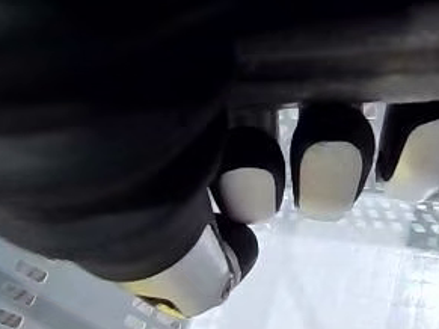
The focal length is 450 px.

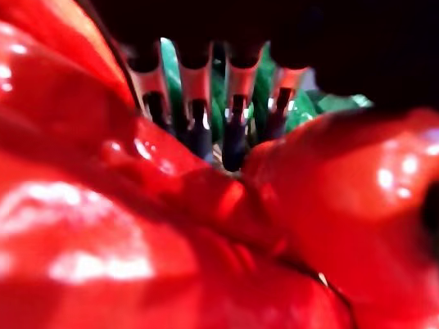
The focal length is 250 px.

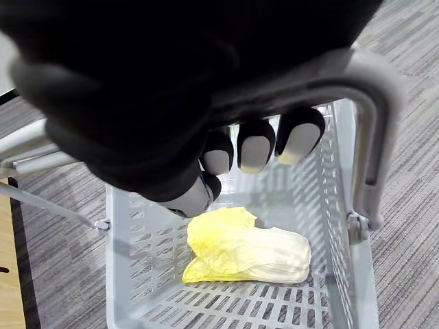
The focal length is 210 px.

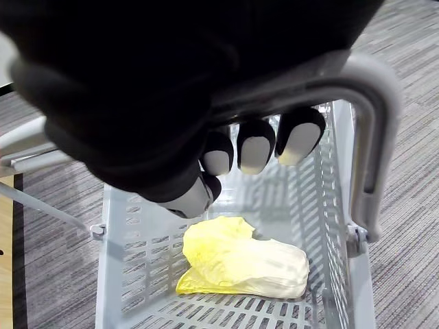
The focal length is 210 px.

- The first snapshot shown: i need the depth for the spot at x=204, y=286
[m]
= 0.096
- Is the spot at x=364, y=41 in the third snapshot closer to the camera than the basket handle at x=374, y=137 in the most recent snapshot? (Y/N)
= N.
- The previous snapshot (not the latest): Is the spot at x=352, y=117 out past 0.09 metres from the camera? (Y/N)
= Y.
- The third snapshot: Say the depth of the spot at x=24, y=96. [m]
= 0.046
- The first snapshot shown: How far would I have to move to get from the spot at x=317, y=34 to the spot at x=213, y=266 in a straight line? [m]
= 0.052
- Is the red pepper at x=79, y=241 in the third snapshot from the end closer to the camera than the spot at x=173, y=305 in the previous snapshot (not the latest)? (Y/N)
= Y.
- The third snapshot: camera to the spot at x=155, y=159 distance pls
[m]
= 0.063
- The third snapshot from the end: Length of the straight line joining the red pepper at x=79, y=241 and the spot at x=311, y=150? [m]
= 0.055
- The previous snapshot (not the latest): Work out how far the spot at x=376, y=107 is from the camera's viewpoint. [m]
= 0.060
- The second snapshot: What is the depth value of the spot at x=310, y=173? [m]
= 0.062
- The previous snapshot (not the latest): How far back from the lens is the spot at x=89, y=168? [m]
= 0.065
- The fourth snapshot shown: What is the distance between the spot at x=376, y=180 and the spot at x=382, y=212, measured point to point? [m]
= 0.512
